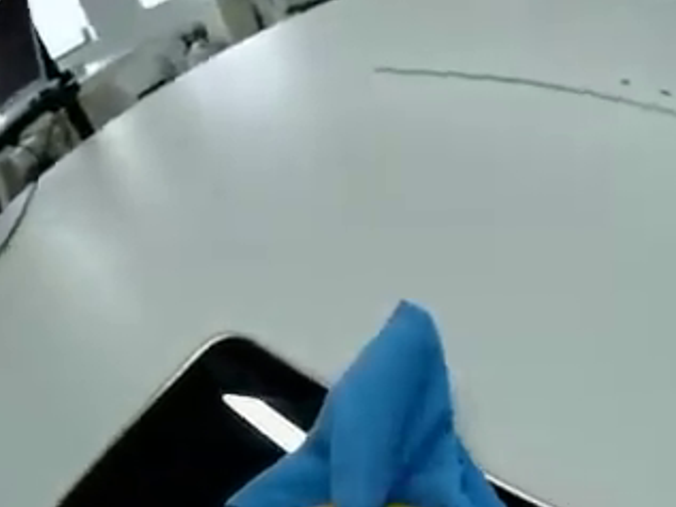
camera depth of pixel (20, 39): 608 millimetres.
nearest to cam (pixel (436, 139)|pixel (468, 476)): Pixel (468, 476).
the cloth at (376, 437) z distance from camera: 109 millimetres.
sensor-to-pixel (244, 297) distance: 222 millimetres.
pixel (69, 286) distance from lens: 294 millimetres.
depth excess of pixel (146, 180) over pixel (107, 346): 162 millimetres.
true distance the cloth at (376, 437) to pixel (244, 297): 129 millimetres.
